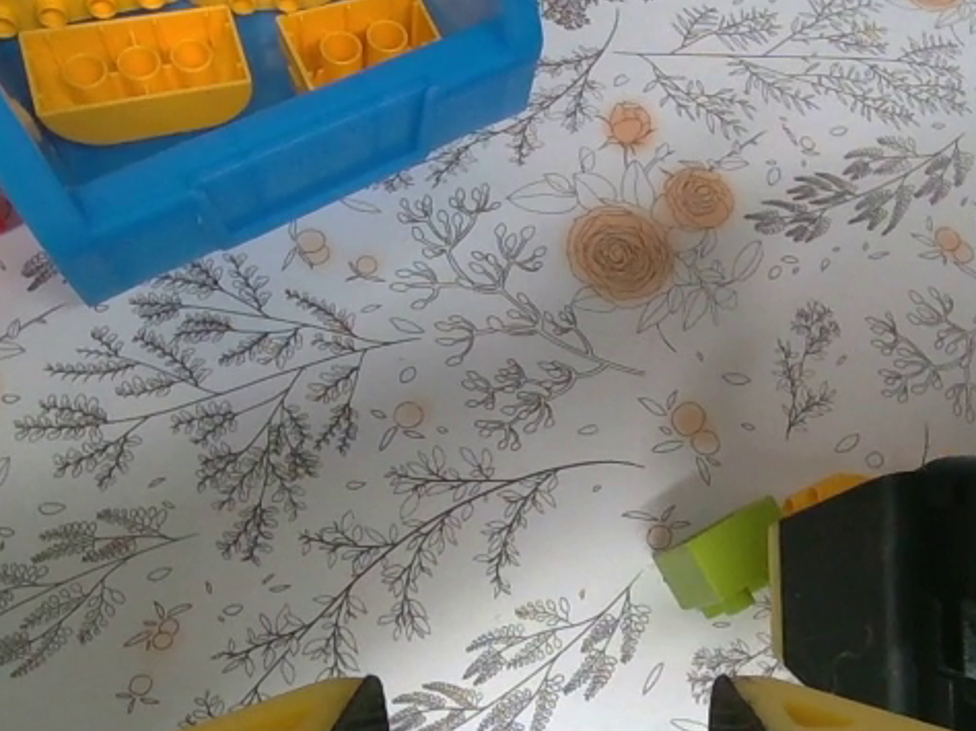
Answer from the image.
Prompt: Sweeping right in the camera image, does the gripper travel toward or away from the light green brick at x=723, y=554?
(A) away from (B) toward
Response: B

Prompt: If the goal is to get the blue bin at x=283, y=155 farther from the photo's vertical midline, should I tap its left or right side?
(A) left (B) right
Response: B

